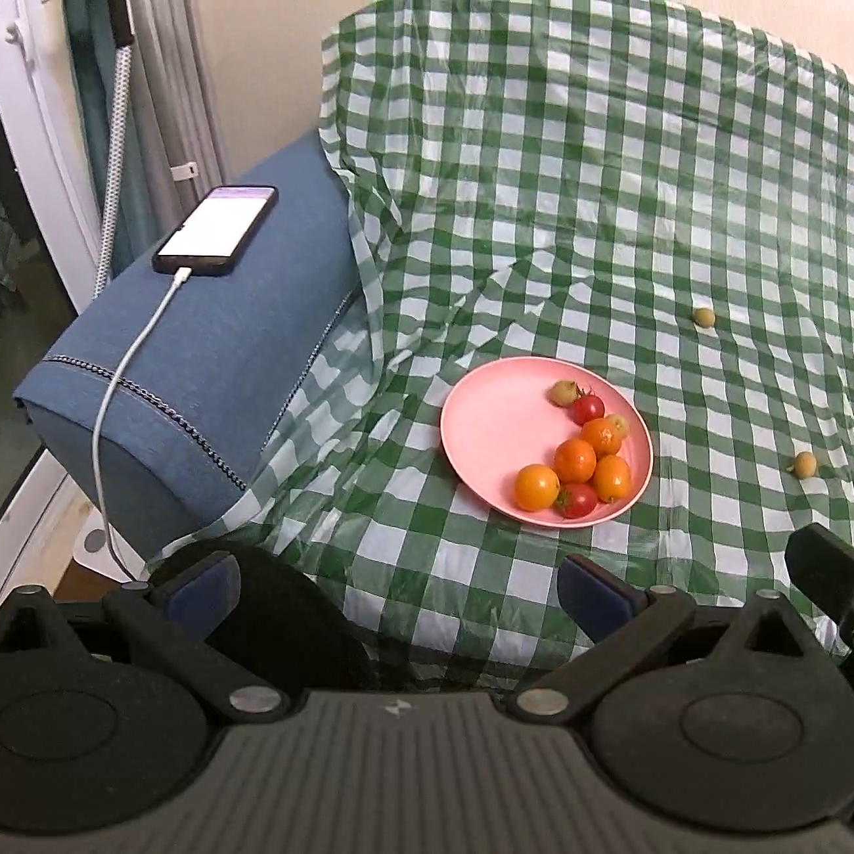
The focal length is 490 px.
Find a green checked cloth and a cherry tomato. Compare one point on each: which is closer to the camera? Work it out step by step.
Green checked cloth: at (558, 179), depth ≈ 62.2 cm
Cherry tomato: at (573, 460), depth ≈ 39.2 cm
Comparison: 39.2 < 62.2
Closer to the camera: cherry tomato
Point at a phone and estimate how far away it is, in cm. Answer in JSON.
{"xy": [208, 244], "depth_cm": 37.4}
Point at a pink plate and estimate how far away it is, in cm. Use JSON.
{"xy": [500, 425], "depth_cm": 45.3}
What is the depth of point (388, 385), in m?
0.483
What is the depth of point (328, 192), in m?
0.504
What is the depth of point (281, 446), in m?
0.396
